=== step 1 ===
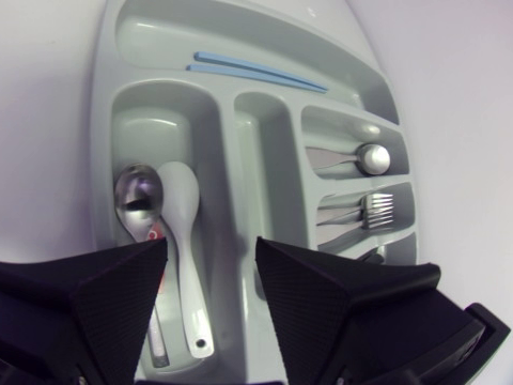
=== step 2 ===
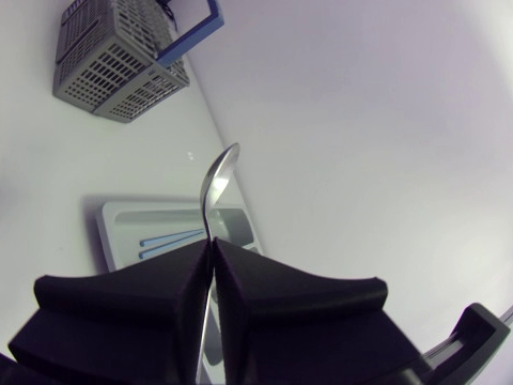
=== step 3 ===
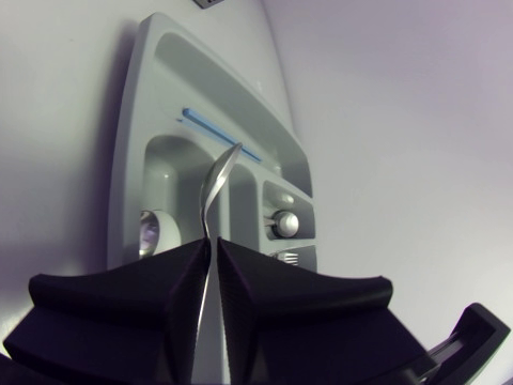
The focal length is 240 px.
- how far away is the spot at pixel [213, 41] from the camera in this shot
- Looks like 27.0 centimeters.
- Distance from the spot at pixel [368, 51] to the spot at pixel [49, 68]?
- About 79.0 centimeters, straight-line.
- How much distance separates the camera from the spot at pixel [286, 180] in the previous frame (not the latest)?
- I'd say 73.5 centimeters.
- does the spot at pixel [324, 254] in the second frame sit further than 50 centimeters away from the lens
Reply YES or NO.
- YES
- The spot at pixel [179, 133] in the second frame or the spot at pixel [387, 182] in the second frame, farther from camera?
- It's the spot at pixel [387, 182] in the second frame.
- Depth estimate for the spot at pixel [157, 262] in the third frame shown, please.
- 6.2 centimeters.
